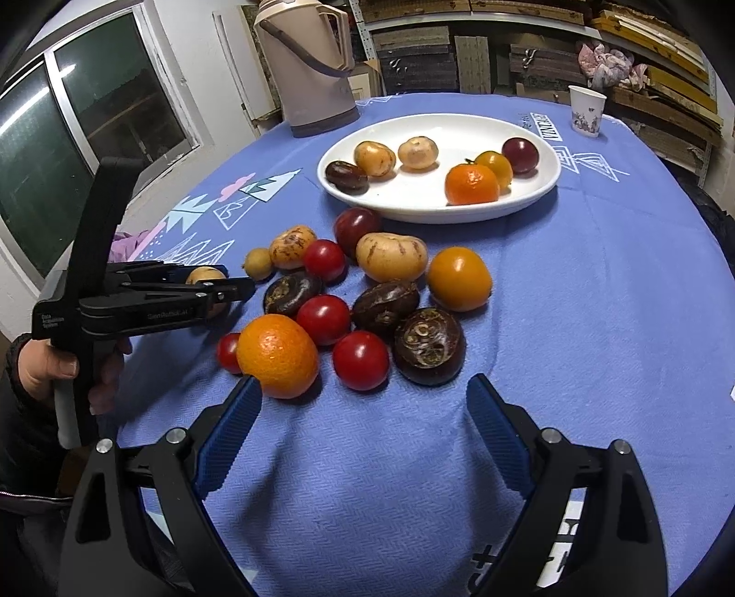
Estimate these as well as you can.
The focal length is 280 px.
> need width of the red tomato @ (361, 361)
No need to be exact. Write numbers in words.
Twenty-nine millimetres.
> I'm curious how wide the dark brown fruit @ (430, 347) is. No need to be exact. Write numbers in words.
Thirty-seven millimetres.
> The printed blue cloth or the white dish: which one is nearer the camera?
The printed blue cloth.
